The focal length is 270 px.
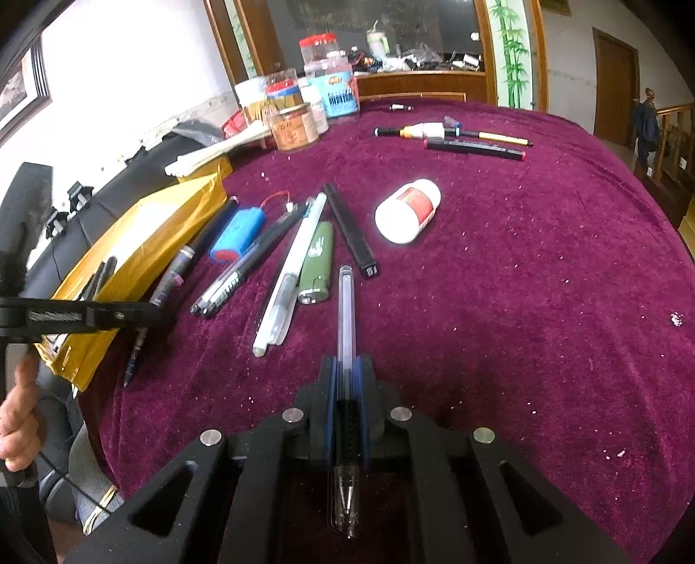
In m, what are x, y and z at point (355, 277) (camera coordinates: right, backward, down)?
(0.006, -0.182, -0.010)

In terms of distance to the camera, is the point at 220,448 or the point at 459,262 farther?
the point at 459,262

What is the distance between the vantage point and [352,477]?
79mm

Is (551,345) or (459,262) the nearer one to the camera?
(551,345)

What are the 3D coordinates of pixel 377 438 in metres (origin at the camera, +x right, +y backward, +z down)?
(0.009, -0.067, 0.041)

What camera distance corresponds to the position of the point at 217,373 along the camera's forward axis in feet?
0.491

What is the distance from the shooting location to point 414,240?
0.645ft

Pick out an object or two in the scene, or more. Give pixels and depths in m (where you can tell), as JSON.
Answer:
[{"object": "transparent gel pen", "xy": [346, 313]}, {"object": "maroon tablecloth", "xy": [521, 282], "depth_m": 0.149}, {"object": "box", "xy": [143, 243], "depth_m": 0.209}, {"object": "white bottle", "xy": [408, 211], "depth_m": 0.176}]

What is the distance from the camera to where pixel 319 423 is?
0.074 m

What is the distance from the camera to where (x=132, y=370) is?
0.161 meters

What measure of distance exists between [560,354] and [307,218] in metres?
0.209

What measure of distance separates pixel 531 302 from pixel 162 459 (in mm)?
249

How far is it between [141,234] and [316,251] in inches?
13.60

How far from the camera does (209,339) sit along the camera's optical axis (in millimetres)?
170

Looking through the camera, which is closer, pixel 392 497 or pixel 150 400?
pixel 392 497

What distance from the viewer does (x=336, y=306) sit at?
0.550ft

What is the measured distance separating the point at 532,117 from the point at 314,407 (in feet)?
2.427

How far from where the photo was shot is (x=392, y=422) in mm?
71
